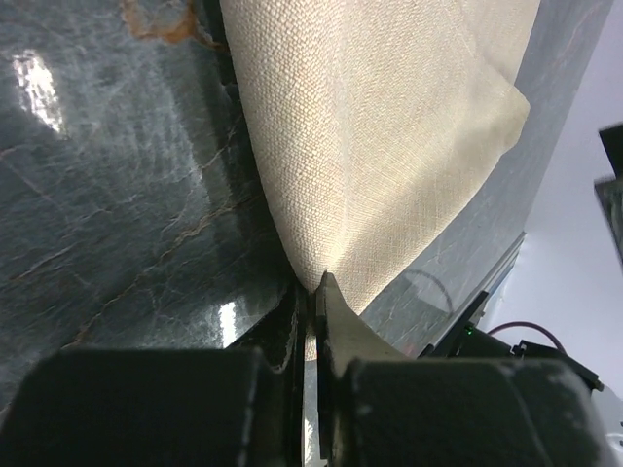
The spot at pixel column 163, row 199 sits 3.8 in from the camera.
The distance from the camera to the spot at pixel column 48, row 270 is 3.2 in.
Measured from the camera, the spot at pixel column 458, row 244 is 13.7 in away.
